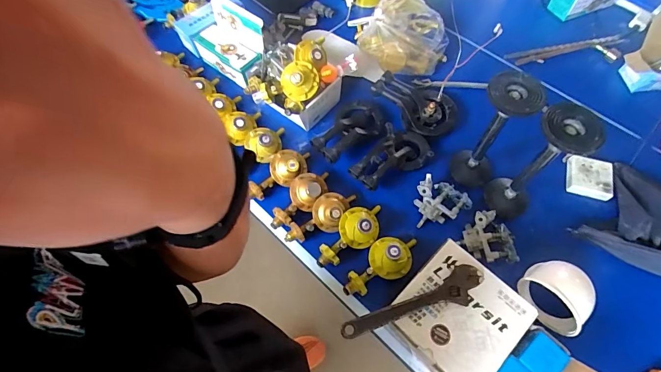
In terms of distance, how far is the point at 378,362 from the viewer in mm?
1368

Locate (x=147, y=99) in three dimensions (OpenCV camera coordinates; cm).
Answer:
(-5.3, -2.5, 10.6)

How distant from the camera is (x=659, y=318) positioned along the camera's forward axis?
0.672 metres

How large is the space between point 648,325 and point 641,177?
32.4cm

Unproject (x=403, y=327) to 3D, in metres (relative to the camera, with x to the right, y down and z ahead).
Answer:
(0.118, 0.227, 0.584)

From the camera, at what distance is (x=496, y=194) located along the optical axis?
77.6cm

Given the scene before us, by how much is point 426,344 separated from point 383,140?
44.2cm

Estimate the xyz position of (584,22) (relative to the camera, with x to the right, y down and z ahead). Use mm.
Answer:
(774, -499, 1079)

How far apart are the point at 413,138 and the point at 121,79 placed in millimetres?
824

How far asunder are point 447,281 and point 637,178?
0.558 metres

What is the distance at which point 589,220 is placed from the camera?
0.770 meters

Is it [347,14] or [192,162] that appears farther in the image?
[347,14]

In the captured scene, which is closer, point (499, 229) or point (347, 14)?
point (499, 229)

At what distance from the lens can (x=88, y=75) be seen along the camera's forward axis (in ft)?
0.270

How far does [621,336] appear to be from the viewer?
656mm

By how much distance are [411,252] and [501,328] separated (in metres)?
0.223

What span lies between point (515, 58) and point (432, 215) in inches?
22.25

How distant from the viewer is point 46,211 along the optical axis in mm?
95

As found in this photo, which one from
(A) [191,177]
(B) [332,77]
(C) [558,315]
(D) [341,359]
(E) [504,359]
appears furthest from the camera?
(D) [341,359]

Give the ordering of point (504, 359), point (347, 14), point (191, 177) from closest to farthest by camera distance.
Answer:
point (191, 177), point (504, 359), point (347, 14)

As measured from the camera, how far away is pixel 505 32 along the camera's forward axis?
1174mm

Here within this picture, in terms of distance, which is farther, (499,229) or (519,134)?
(519,134)

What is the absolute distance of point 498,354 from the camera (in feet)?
1.841
